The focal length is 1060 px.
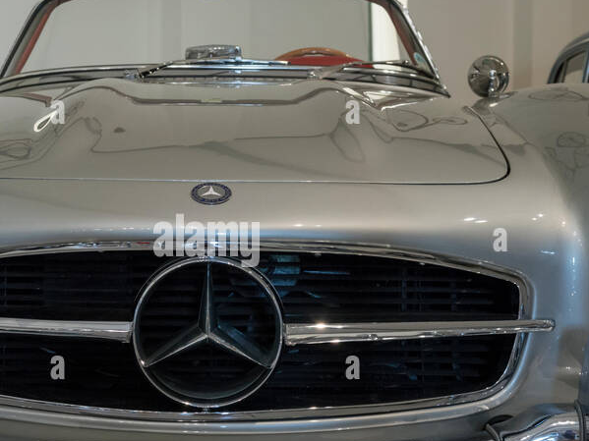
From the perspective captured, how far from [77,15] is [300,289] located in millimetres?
1473

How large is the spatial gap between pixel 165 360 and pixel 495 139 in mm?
664

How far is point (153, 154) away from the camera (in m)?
1.55

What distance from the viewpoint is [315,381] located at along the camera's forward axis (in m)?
1.47

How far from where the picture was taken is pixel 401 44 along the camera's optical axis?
2.67m

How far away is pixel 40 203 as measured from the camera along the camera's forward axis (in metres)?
1.43

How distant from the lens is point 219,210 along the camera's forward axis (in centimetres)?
142

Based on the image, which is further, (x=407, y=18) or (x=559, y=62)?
(x=559, y=62)

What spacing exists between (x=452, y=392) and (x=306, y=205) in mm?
328

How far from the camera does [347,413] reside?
1415 millimetres

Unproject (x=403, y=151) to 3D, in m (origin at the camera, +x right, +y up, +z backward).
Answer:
(0.16, 0.10, -1.62)

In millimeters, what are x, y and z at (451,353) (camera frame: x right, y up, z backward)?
(219, -186, -1502)

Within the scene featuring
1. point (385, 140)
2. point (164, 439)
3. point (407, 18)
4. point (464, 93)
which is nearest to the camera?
point (164, 439)

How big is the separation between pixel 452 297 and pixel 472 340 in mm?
73

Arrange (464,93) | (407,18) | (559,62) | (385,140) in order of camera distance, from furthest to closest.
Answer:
(464,93)
(559,62)
(407,18)
(385,140)

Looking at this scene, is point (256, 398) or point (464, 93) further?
point (464, 93)

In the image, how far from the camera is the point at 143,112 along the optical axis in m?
1.77

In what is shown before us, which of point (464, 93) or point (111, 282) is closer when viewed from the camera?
point (111, 282)

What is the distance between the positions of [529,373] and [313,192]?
15.2 inches

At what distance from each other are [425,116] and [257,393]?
66cm

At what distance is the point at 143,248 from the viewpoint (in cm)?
139

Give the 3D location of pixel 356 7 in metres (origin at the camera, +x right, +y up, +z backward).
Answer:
(0.15, 0.54, -2.77)

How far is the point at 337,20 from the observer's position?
2886 millimetres
